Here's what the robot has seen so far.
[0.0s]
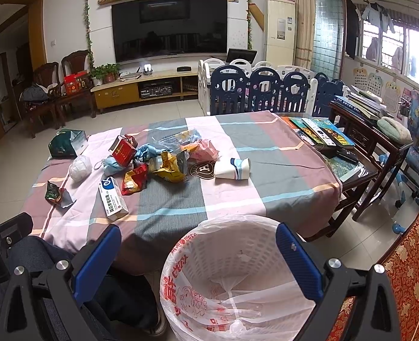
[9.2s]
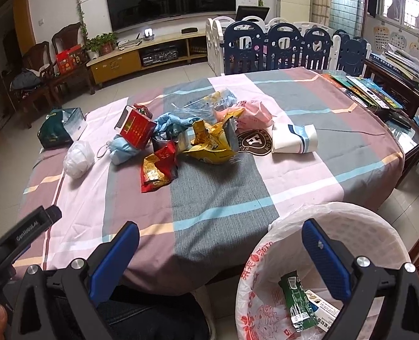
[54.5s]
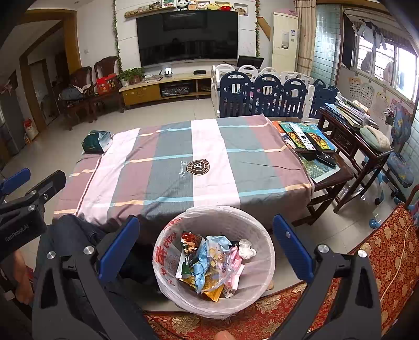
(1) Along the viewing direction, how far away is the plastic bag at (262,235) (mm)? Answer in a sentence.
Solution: That's 356 millimetres.
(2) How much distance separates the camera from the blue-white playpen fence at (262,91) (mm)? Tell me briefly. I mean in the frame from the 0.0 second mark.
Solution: 1691 millimetres.
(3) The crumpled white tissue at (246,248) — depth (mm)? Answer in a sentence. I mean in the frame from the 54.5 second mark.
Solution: It's roughly 388 millimetres from the lens.
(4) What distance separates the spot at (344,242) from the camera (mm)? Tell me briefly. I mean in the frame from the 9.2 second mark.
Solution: 260 millimetres, roughly.
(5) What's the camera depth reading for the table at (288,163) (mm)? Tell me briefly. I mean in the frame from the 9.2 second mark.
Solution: Roughly 325 millimetres.
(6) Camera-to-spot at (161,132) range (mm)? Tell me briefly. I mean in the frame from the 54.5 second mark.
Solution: Roughly 738 millimetres.
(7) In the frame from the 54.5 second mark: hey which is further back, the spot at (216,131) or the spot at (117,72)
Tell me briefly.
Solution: The spot at (117,72), I'd say.
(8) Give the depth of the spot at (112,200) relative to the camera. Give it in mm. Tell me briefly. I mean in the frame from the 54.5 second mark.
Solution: Depth: 444 millimetres.
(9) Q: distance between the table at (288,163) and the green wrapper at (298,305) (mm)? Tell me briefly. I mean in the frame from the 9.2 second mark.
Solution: approx 284 millimetres
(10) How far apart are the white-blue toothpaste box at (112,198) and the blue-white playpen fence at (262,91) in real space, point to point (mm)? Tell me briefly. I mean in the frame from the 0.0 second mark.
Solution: Straight line: 1737 millimetres.
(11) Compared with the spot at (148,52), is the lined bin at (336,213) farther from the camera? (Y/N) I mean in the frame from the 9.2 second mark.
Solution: N
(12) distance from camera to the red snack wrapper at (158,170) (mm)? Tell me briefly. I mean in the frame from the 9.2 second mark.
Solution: About 325 millimetres from the camera.
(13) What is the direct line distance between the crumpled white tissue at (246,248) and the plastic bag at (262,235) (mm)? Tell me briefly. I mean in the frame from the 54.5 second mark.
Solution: 67 millimetres
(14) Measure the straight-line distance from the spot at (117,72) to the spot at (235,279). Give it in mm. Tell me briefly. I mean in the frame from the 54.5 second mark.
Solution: Best guess: 3210 millimetres.
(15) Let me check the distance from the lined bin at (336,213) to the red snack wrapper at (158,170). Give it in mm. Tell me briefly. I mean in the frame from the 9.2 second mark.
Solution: 293 millimetres
